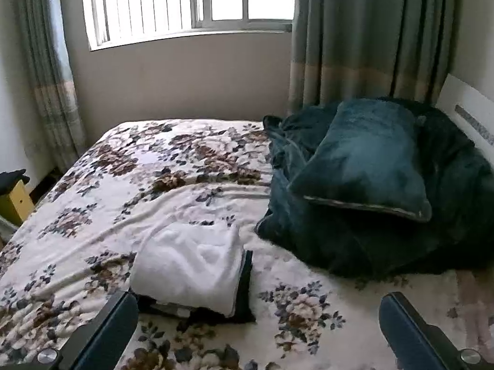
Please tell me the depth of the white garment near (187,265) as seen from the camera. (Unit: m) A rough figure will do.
0.69 meters
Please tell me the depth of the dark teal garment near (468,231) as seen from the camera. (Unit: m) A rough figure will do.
0.73 meters
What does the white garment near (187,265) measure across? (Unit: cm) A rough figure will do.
26 centimeters
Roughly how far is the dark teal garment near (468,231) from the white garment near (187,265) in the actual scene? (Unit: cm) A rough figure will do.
83 centimeters
